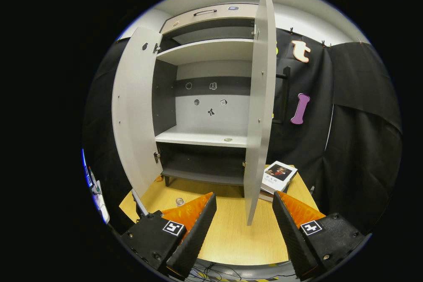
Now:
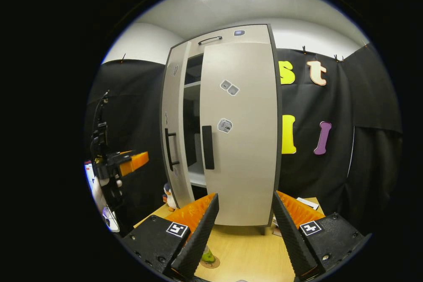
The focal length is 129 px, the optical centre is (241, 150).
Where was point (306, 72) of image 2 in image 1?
[289, 49]
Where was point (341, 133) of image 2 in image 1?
[319, 107]
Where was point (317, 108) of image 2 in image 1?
[297, 81]
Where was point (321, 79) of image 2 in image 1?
[304, 56]
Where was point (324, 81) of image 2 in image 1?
[306, 59]
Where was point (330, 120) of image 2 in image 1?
[308, 94]
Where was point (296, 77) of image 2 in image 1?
[279, 51]
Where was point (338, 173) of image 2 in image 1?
[315, 144]
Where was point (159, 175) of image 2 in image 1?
hidden
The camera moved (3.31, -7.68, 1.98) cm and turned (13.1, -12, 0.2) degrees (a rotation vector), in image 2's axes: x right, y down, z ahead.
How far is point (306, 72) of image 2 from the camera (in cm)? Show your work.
In image 1: (289, 49)
Lens distortion: too large to triangulate
Depth by eye ≈ 72.9 cm
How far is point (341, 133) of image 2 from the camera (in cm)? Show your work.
In image 1: (319, 107)
Lens distortion: too large to triangulate
Depth by eye ≈ 78.6 cm
